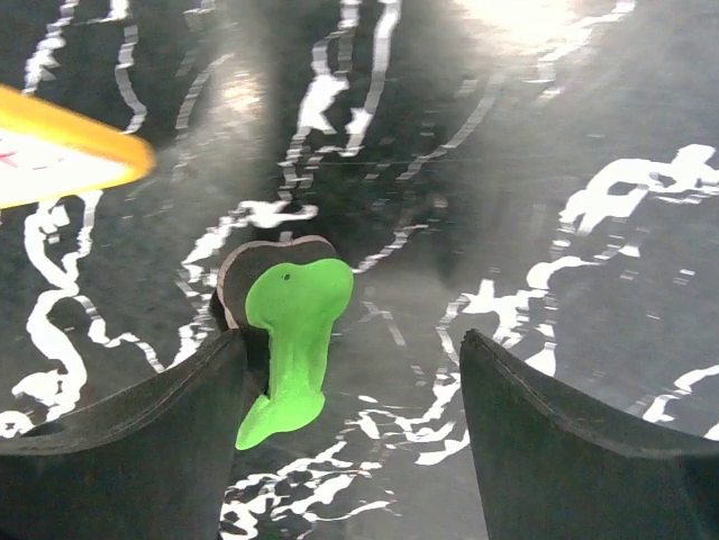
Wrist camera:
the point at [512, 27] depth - 13 centimeters
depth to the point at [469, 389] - 13 centimeters
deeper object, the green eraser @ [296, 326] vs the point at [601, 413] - the green eraser @ [296, 326]
